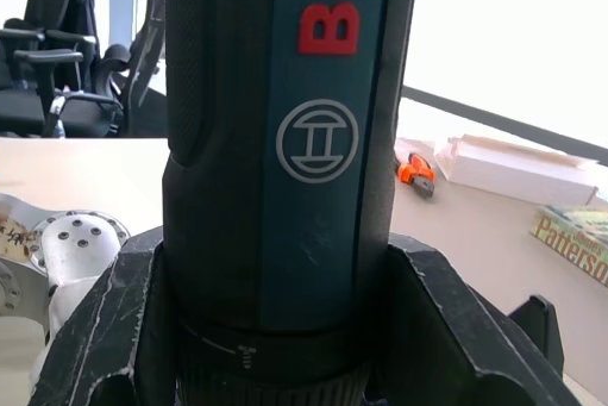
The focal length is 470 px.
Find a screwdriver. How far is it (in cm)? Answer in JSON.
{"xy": [283, 144], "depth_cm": 6.2}
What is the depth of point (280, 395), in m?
0.07
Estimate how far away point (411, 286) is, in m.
0.07
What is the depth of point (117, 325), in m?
0.06
